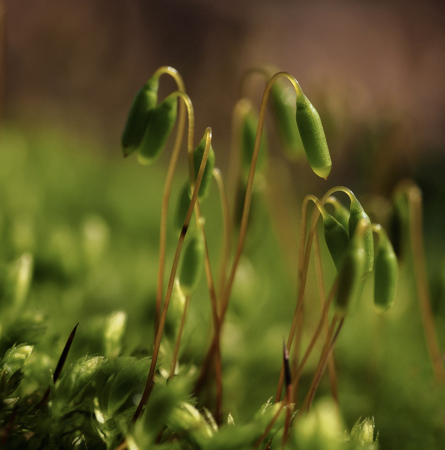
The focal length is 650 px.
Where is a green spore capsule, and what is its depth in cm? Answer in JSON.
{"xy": [367, 236], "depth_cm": 2.5}
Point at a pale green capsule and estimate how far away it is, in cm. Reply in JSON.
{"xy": [313, 137], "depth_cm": 2.7}
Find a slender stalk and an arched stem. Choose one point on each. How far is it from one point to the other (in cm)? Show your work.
Slender stalk: at (243, 216), depth ≈ 2.9 cm
Arched stem: at (172, 278), depth ≈ 2.7 cm
Offset across the image ≈ 0.4 cm
Depth offset = 2.9 − 2.7 = 0.2 cm
Distance = √(offset across the image² + depth offset²) = √(0.4² + 0.2²) = 0.4 cm
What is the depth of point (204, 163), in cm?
2.6
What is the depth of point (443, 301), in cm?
3.7
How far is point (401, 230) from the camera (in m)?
0.033
